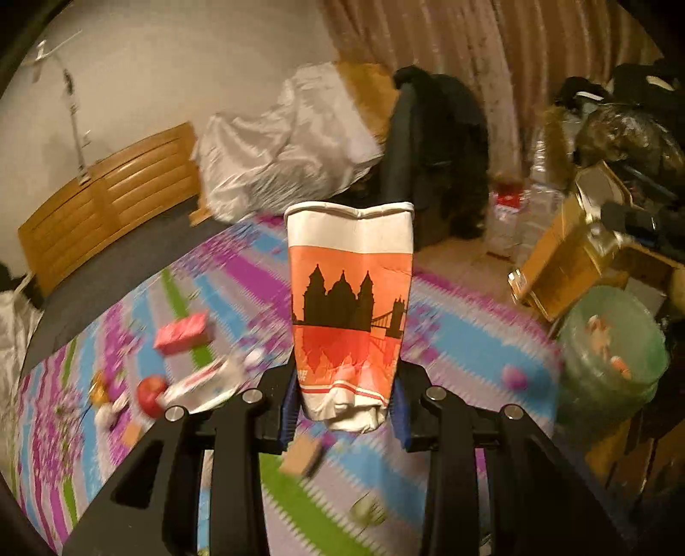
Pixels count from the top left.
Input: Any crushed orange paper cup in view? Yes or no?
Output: yes
